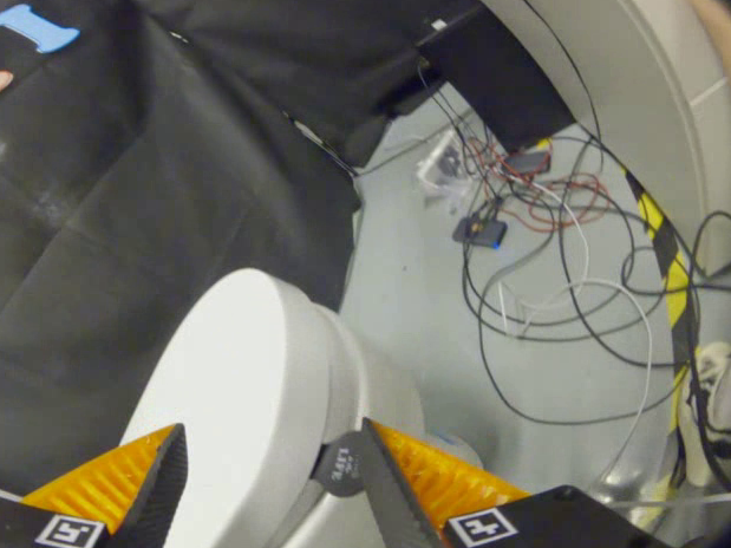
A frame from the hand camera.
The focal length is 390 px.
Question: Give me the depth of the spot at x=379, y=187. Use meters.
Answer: It's roughly 1.115 metres from the lens.

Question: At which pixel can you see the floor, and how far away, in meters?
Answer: x=412, y=313, 0.738 metres

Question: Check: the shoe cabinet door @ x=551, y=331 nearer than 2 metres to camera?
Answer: I'd need a view that shows the shoe cabinet door, and this one doesn't.

